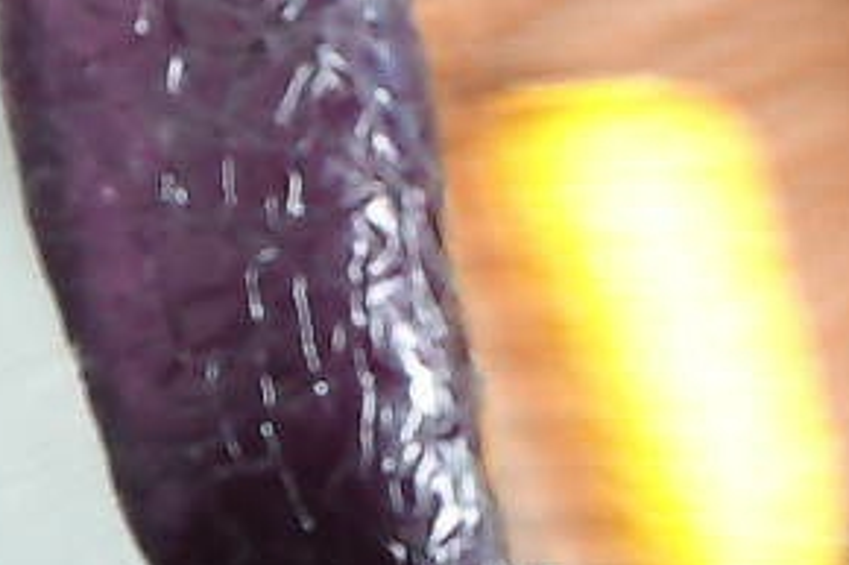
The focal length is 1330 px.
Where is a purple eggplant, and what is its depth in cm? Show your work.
Pixel: (209, 54)
Edges: (106, 444), (472, 379)
Span in pixels = √((472 − 106)² + (444 − 379)²) = 372 px
Real span ≈ 3.5 cm
Distance = focal length × real span / span in pixels = 1330 × 3.5 / 372 = 12.5 cm
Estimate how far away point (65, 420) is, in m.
0.36
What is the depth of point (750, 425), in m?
0.30
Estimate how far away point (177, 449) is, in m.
0.12
